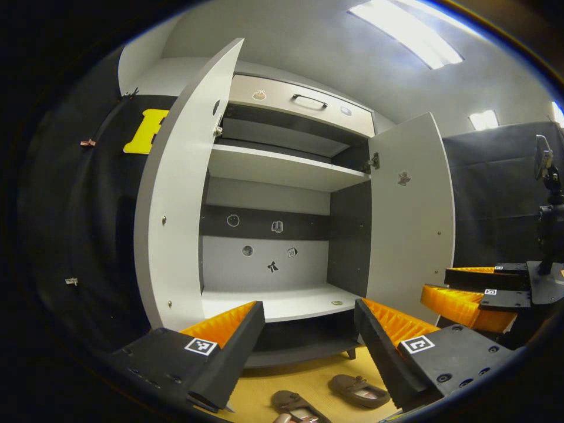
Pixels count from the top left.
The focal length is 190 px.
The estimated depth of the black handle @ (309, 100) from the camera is 49.6 cm.
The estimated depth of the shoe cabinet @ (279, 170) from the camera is 55.1 cm.
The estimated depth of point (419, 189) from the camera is 35.5 cm.
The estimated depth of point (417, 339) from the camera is 5.6 cm.
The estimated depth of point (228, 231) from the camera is 64.5 cm.
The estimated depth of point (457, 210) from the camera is 66.2 cm.
